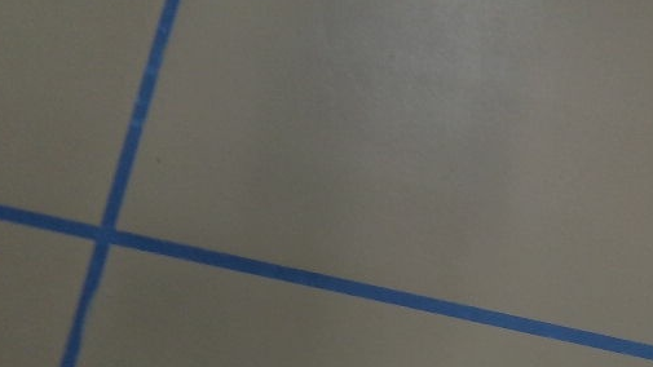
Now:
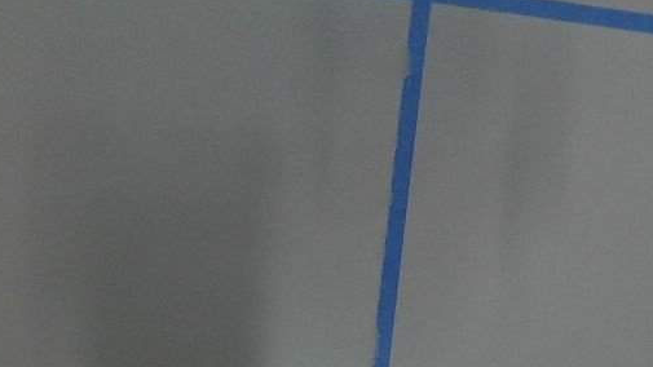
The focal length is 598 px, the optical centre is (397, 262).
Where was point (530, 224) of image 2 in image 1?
out of view
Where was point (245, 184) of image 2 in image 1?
out of view
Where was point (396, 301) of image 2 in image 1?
out of view
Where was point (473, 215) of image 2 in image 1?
out of view
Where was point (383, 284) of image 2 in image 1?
out of view
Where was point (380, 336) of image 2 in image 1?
out of view
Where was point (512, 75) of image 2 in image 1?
out of view
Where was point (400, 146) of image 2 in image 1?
out of view
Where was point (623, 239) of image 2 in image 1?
out of view
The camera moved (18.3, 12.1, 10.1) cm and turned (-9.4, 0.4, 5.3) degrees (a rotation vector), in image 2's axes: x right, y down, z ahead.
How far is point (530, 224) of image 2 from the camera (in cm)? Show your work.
In image 1: out of view, so can't triangulate
Depth by eye ≈ 33.1 cm
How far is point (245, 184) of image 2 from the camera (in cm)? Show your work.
In image 1: out of view, so can't triangulate
Depth by eye ≈ 31.7 cm
